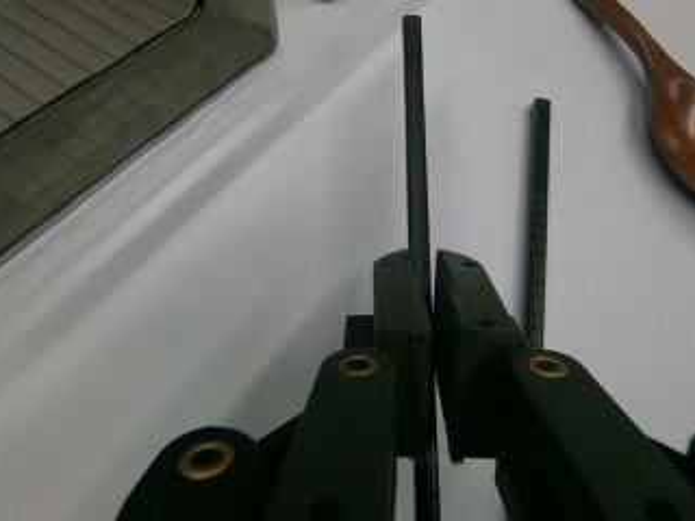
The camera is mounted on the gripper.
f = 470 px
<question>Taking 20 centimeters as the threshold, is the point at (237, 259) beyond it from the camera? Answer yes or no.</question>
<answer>No</answer>
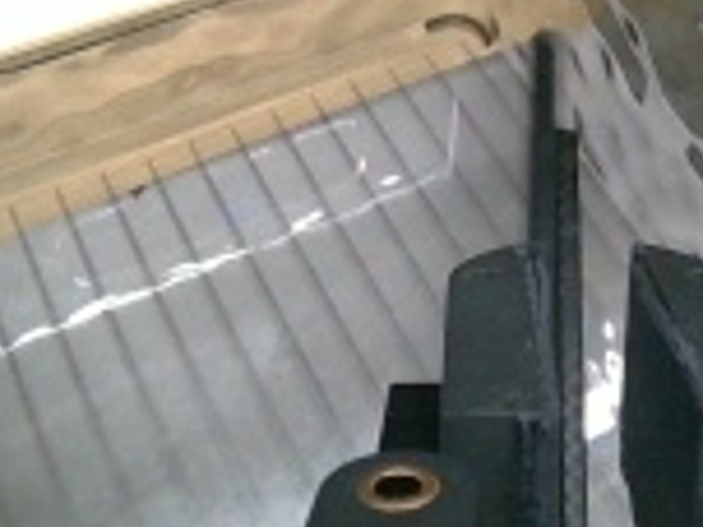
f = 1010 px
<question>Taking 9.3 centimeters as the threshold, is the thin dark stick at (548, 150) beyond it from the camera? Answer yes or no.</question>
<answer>Yes</answer>
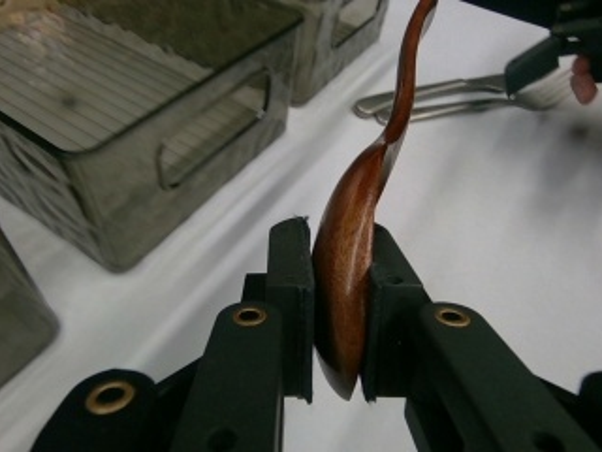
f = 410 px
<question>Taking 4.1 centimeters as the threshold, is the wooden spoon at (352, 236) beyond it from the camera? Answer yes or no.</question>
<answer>Yes</answer>
